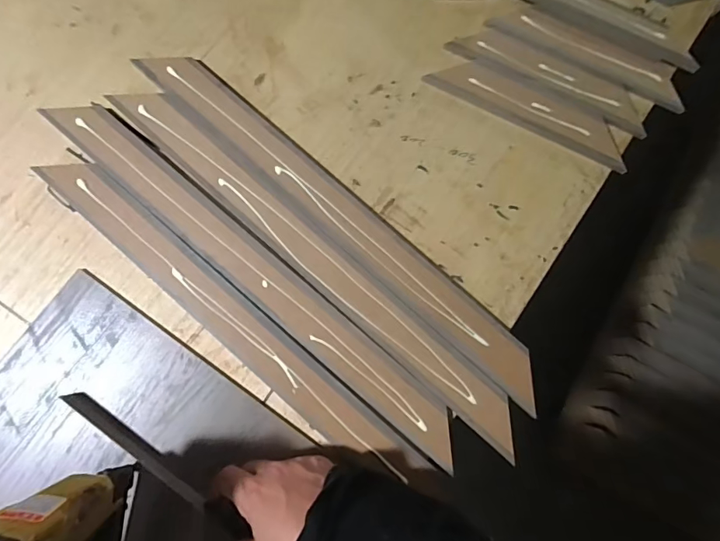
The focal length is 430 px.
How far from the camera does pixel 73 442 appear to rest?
38.7 cm

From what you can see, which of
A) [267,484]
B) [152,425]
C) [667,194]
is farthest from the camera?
[667,194]

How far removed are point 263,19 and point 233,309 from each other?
308 mm

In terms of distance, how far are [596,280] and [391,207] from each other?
837 millimetres

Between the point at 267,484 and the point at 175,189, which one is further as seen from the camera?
the point at 175,189

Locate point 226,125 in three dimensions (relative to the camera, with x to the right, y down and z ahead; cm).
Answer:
(-13.4, -14.6, 43.6)

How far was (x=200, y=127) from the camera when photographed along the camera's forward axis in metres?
0.437

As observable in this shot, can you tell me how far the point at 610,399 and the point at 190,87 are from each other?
1.116 m

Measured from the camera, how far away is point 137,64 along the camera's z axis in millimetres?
447

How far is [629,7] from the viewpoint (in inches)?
18.09

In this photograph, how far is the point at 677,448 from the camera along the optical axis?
102.1 centimetres

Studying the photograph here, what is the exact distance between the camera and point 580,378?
3.521ft

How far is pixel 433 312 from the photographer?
417 mm

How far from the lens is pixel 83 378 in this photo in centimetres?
41.0

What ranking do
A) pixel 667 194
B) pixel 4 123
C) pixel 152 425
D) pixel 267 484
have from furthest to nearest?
pixel 667 194 > pixel 4 123 > pixel 152 425 > pixel 267 484

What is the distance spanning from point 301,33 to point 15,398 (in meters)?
0.447

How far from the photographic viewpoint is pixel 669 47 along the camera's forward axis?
44.3 cm

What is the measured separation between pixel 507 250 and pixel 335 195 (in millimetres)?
181

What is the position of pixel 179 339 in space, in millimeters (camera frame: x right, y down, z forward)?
(-170, 64, 418)

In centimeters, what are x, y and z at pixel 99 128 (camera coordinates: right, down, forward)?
(-25.7, -14.1, 43.5)

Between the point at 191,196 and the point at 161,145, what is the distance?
0.062m

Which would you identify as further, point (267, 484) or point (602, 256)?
point (602, 256)
